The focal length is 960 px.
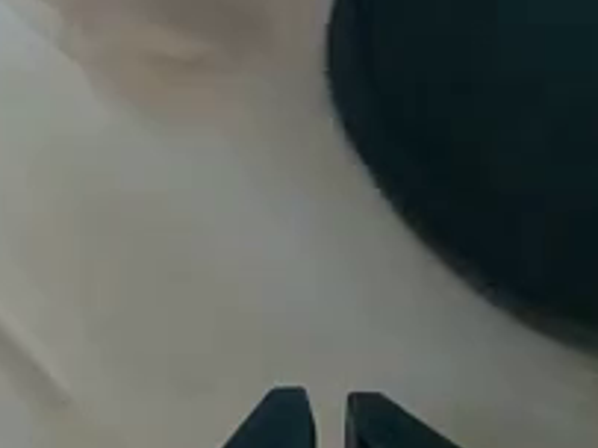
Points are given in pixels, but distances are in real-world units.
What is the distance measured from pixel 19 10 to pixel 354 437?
11.9 centimetres

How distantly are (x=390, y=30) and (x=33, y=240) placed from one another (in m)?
0.08

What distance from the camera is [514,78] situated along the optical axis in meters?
0.12

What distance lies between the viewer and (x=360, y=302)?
14.3 centimetres

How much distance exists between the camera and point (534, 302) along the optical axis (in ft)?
0.36

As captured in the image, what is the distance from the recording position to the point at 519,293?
4.40 inches

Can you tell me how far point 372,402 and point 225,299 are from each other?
0.05 metres

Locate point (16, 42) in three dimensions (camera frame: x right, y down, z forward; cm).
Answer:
(-5.2, -3.3, 17.7)

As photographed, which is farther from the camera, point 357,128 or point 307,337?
point 307,337

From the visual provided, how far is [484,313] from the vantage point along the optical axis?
136 mm

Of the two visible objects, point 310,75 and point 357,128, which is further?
point 310,75

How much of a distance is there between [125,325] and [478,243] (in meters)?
0.07

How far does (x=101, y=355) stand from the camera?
6.11 inches

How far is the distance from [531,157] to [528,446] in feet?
0.14

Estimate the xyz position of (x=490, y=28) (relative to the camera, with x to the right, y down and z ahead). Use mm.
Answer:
(23, -24, 118)

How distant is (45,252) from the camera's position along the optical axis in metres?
0.16

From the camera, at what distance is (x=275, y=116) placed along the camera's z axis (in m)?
0.15

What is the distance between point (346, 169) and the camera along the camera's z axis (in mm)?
149

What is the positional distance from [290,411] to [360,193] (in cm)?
5.4

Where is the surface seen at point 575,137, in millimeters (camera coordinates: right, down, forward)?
(32, -10, 112)
